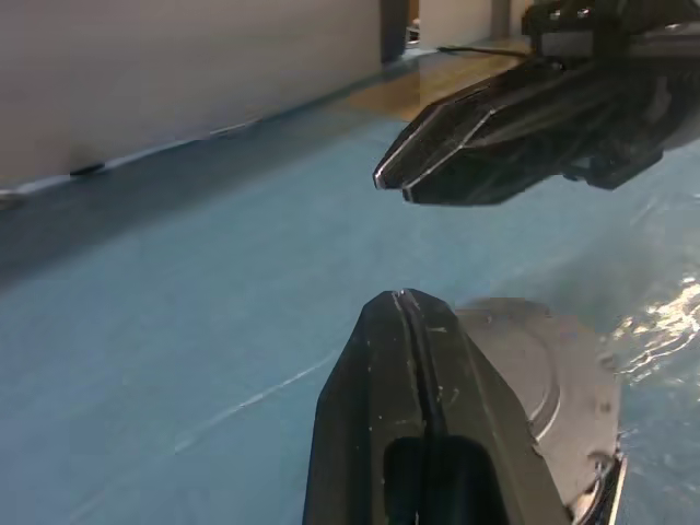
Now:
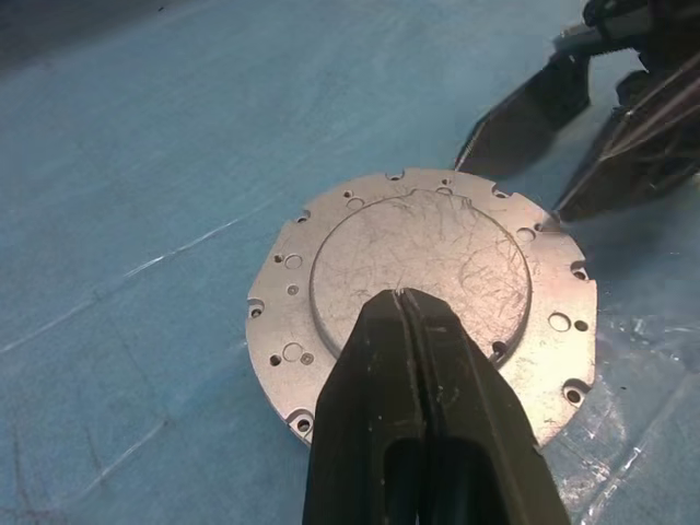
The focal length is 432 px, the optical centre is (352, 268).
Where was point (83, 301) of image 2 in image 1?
[183, 440]
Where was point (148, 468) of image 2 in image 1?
out of view
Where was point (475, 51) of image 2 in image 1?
[491, 227]
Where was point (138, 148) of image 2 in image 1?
[221, 306]
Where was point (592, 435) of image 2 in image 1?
out of view
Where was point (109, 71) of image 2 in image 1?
[191, 241]
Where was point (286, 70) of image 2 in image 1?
[338, 241]
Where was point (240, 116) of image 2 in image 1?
[304, 280]
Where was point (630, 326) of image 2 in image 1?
[660, 460]
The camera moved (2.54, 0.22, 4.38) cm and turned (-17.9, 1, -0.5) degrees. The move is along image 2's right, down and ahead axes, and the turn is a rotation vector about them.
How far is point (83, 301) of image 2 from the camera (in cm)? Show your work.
Match in image 1: (183, 440)
Lens distortion: small
With the camera's turn undone = (183, 440) rotated by (17.9, -1, 0.5) degrees = (185, 296)
Disparity in x = 185 - 83 = 102 px
Pixels from centre = 185 - 352 = -167 px
Depth = (focal length * move right - pixels from centre * move ahead) / disparity = (432 * 2.54 - (-167) * 4.38) / 102 = (1097.28 - (-731.46)) / 102 = 1828.74 / 102 = 17.9 cm
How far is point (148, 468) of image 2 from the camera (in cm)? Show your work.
Match in image 1: out of view, so can't triangulate
Depth ≈ 13.1 cm
